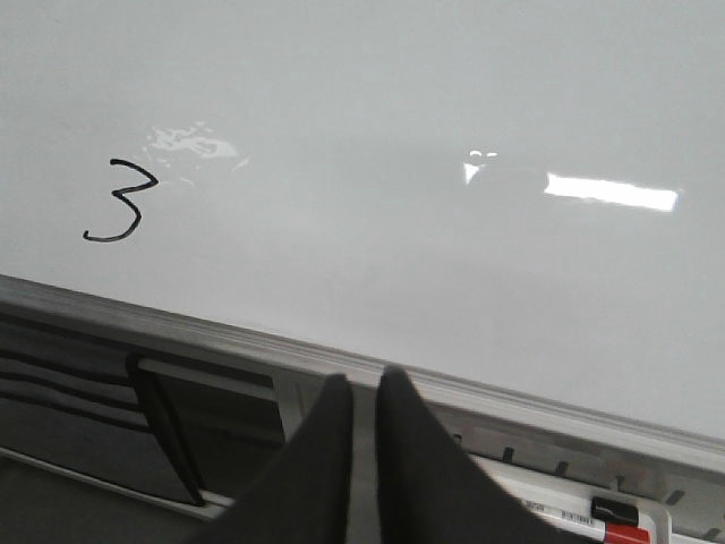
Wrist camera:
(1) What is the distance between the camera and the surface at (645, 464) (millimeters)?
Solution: around 316 millimeters
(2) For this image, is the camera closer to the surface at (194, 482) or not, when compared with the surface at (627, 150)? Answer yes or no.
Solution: no
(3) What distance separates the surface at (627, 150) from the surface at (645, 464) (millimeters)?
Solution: around 175 millimeters
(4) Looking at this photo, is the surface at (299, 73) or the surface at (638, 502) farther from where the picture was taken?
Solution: the surface at (638, 502)
